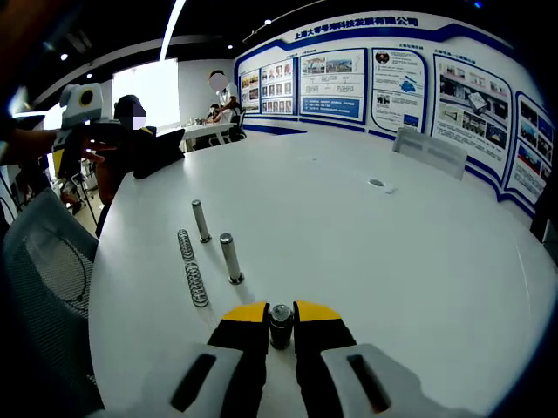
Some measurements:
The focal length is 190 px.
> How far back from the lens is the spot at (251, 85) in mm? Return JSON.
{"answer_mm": 3321}
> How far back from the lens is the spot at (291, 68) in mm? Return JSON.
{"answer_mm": 2347}
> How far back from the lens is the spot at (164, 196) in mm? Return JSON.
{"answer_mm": 349}
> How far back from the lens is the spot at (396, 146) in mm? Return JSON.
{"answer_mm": 821}
